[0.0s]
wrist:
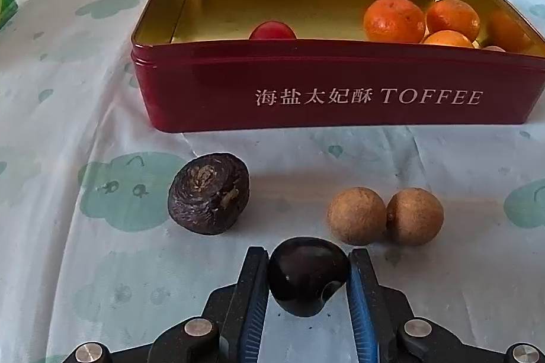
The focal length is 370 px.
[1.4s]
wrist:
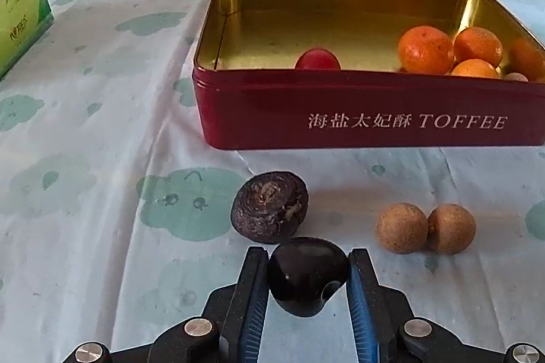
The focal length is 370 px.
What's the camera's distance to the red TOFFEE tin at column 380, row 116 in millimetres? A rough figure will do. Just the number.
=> 189
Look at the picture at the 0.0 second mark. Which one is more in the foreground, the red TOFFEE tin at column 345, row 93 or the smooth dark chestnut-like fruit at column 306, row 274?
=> smooth dark chestnut-like fruit
